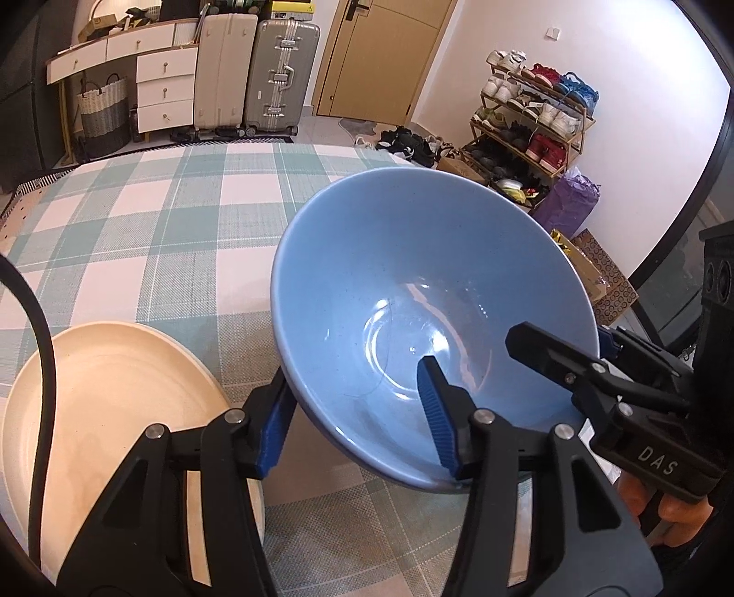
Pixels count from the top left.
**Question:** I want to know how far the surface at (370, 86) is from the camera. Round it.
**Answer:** Around 246 cm.

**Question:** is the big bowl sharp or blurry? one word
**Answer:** Sharp

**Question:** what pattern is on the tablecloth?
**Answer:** It has a checked pattern in teal-green and white.

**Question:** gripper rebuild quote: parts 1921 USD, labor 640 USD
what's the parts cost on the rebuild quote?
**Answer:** 1921 USD

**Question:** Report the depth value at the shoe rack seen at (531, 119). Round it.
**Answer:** About 162 cm from the camera.

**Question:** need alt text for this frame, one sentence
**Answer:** Black gripper jaws around a tilted blue bowl above a table, with a cream plate to the left.

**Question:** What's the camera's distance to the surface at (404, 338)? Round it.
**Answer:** Somewhere near 19 cm.

